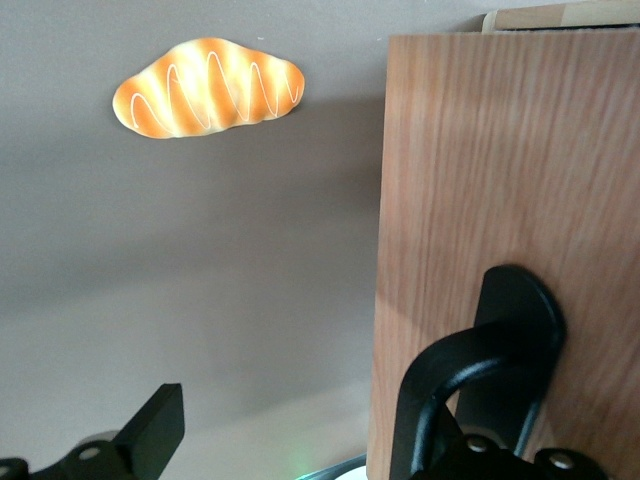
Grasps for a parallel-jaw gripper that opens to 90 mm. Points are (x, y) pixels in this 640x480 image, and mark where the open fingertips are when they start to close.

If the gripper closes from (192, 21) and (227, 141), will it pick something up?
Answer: Yes

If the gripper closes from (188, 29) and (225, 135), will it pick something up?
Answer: Yes

